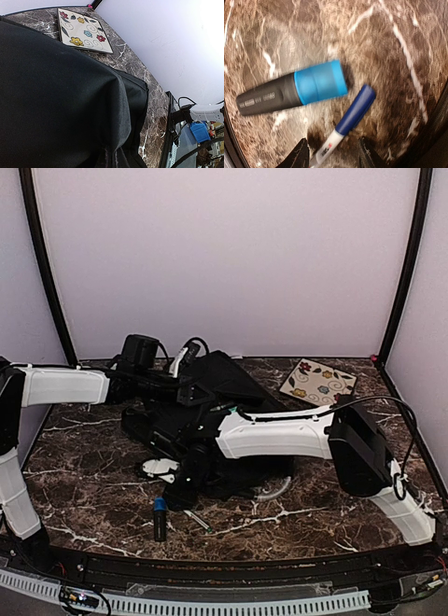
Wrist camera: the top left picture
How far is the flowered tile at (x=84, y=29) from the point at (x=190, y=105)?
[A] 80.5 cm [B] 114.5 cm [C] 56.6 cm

[C] 56.6 cm

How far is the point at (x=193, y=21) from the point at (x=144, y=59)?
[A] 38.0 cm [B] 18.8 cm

[A] 38.0 cm

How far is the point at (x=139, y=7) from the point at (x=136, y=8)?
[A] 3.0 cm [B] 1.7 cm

[B] 1.7 cm

